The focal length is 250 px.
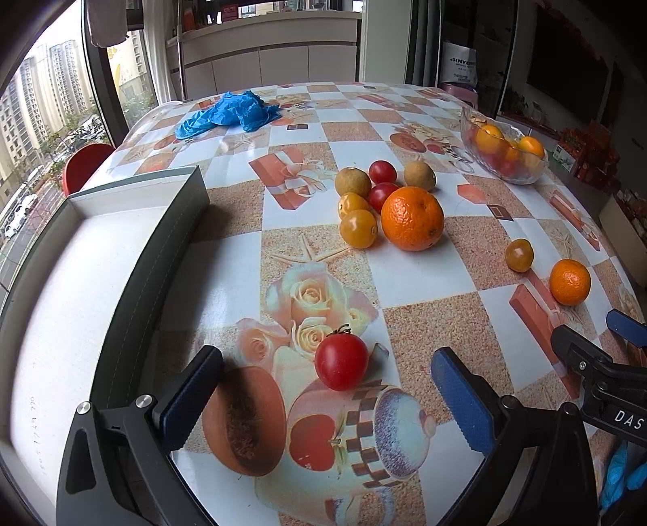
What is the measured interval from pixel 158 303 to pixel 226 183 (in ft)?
0.41

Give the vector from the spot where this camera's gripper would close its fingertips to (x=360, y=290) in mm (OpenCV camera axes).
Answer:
(19, -27, 5)

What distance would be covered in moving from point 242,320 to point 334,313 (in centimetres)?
4.8

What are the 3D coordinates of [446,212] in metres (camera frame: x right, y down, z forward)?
(0.094, -0.050, 0.176)

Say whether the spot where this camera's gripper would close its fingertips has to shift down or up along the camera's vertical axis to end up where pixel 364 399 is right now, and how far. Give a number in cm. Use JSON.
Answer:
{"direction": "down", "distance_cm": 2.1}

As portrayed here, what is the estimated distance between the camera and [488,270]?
0.14 meters

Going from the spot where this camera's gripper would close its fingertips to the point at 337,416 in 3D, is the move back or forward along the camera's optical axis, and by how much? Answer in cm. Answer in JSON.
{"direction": "back", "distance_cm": 3.3}

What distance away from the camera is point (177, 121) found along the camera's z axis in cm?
34.0

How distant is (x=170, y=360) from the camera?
0.358 ft

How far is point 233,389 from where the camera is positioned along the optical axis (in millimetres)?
103

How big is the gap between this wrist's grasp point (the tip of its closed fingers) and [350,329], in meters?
0.02

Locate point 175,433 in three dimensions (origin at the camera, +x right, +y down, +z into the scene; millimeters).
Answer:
(-50, 52, 59)

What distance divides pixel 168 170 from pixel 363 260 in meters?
0.16

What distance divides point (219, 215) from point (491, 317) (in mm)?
199

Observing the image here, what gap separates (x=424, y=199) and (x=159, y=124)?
1.668ft

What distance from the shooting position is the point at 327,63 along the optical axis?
1.08 meters

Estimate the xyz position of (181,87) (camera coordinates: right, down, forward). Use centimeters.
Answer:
(-82.6, -108.0, 93.5)

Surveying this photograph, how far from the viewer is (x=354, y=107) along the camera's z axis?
1.066 feet

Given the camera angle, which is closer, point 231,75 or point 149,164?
point 149,164

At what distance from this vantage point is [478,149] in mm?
211

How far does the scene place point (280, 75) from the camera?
1.11m

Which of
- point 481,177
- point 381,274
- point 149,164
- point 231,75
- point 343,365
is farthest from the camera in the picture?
point 231,75

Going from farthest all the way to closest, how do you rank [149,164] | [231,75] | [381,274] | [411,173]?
[231,75]
[149,164]
[411,173]
[381,274]

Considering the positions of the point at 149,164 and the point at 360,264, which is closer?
the point at 360,264

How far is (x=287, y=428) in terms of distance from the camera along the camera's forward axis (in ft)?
0.31

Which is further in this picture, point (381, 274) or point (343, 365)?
point (381, 274)

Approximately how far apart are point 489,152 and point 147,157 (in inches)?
17.10
